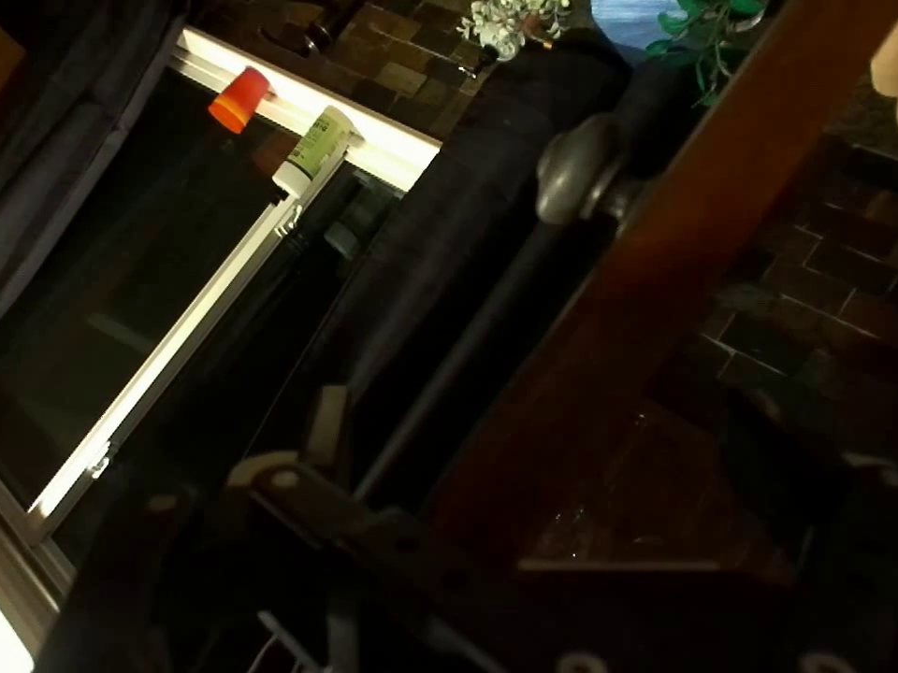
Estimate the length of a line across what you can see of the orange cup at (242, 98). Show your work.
Real span ~ 13.1 cm
Endpoints: (221, 123), (263, 76)
Span in pixels = sqrt((263 - 221)**2 + (123 - 76)**2) = 63 px
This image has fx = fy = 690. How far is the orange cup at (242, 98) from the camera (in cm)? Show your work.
Depth = focal length * real span / span in pixels = 690 * 13.1 / 63 = 143.5 cm
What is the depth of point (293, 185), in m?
1.275
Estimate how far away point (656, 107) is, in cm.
93.7
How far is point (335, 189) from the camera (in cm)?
143.0
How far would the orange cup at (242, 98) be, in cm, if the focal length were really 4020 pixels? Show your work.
Depth = focal length * real span / span in pixels = 4020 * 13.1 / 63 = 835.9 cm
